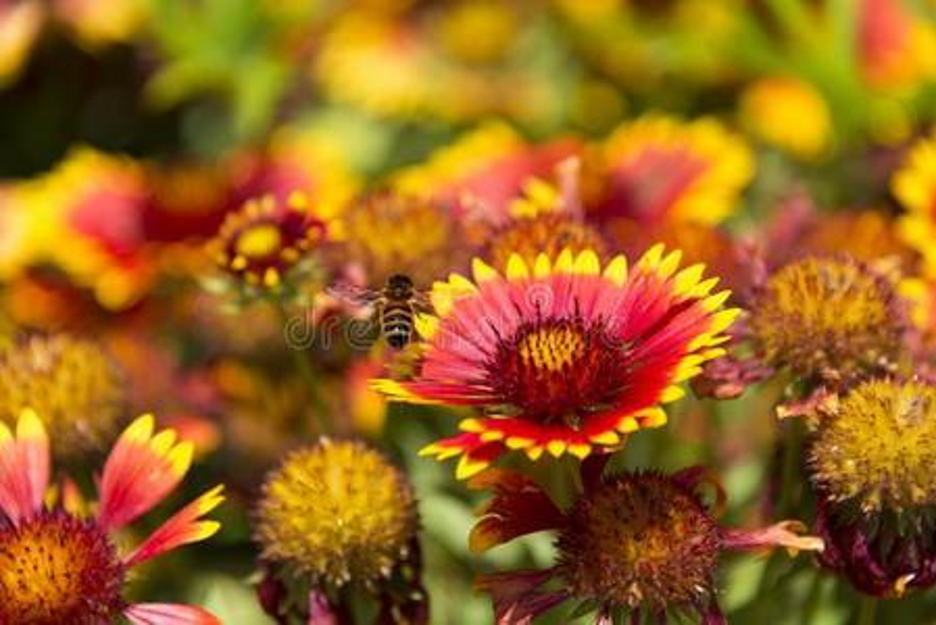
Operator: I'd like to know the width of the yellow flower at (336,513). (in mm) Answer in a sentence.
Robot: A gripper closing on the yellow flower at (336,513) needs an opening of about 29 millimeters.
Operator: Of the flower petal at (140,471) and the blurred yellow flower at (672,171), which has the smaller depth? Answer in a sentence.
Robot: Comparing how far the flower petal at (140,471) and the blurred yellow flower at (672,171) are from the camera, the nearer is the flower petal.
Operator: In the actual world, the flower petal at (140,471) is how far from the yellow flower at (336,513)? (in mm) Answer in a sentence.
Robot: In the real scene, the flower petal at (140,471) and the yellow flower at (336,513) are separated by 38 millimeters, point to point.
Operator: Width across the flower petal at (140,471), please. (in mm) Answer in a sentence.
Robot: From the image, the width of the flower petal at (140,471) is estimated at 13 millimeters.
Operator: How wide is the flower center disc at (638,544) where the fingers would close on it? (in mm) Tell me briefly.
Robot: The flower center disc at (638,544) measures 27 millimeters across.
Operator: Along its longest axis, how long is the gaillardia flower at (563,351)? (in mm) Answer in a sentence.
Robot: End to end, the gaillardia flower at (563,351) spans about 63 millimeters.
